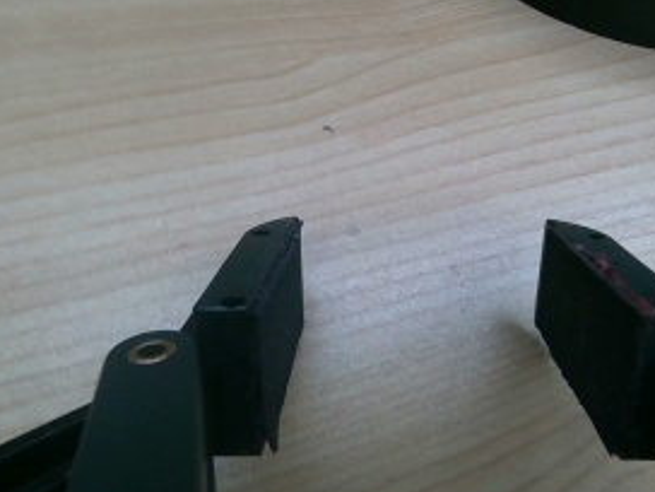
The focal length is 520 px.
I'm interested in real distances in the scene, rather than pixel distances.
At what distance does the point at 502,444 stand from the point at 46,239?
0.345 ft

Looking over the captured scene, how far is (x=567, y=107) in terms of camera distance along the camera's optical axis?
0.139 m

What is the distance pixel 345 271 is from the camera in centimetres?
11.6

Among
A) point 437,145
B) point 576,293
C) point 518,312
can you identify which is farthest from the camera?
point 437,145

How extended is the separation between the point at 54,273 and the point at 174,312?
2.8 centimetres

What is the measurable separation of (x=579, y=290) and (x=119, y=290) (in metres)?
0.090

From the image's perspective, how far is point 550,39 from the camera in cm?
15.2

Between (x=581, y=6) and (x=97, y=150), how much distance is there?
14.2 cm

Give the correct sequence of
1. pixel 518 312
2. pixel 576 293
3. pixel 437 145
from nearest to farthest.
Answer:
1. pixel 576 293
2. pixel 518 312
3. pixel 437 145

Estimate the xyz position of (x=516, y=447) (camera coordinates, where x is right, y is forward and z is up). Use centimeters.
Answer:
(3.6, 9.7, -3.8)

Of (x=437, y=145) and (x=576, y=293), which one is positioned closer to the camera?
(x=576, y=293)

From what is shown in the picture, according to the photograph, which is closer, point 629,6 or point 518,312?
point 518,312

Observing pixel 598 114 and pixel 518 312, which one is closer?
pixel 518 312

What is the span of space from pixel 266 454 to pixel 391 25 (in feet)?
0.403

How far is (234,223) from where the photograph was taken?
122 mm

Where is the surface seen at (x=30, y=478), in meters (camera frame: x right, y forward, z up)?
(-0.035, 0.066, -0.028)

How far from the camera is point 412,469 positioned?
9.6 centimetres

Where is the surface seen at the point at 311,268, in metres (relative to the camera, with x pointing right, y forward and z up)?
(-0.003, 0.116, -0.005)

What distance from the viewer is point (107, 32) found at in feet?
0.503

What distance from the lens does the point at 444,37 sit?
152 mm

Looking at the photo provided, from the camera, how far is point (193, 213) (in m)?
0.124

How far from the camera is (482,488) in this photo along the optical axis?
94 millimetres
